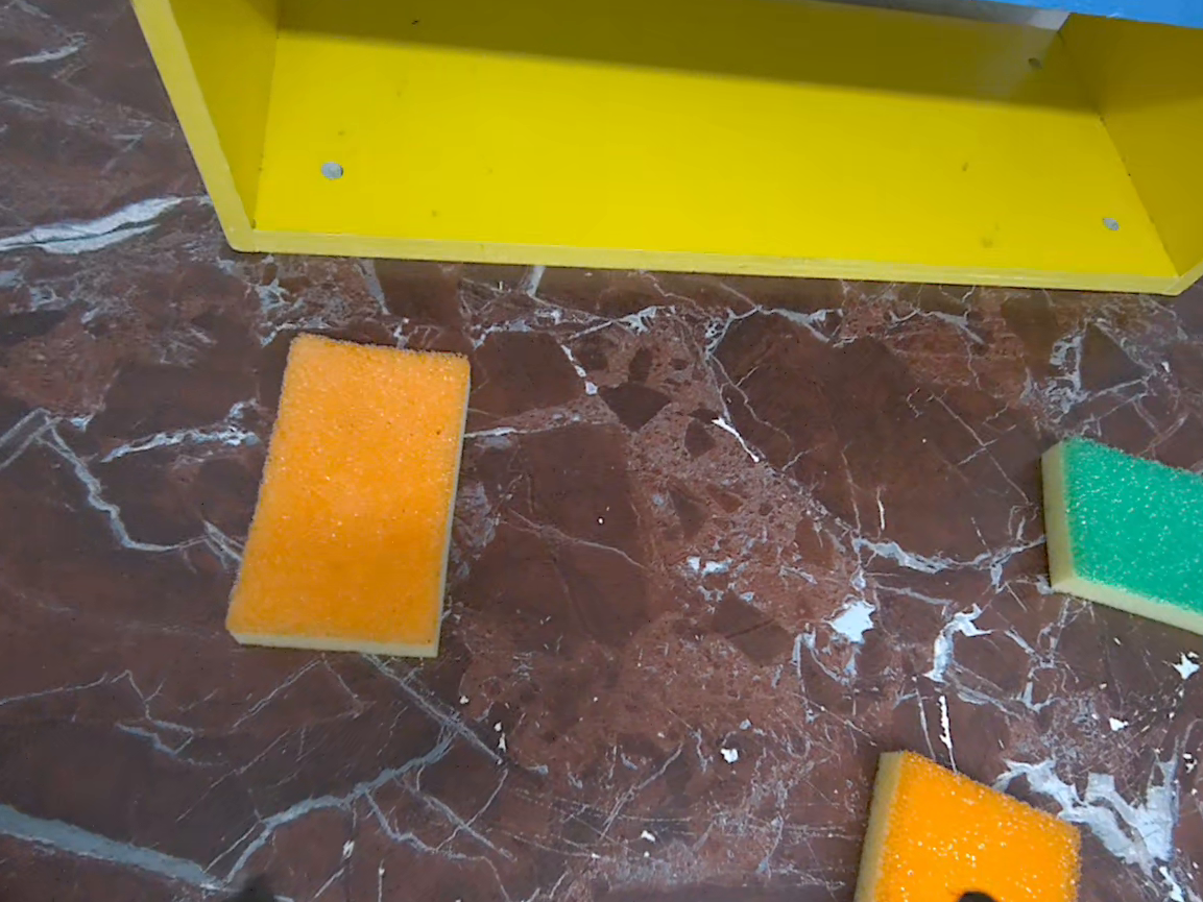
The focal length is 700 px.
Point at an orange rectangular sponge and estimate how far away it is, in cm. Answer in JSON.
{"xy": [349, 536], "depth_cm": 25.3}
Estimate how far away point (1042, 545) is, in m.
0.33
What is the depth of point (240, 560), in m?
0.26
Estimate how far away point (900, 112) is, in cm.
41.1
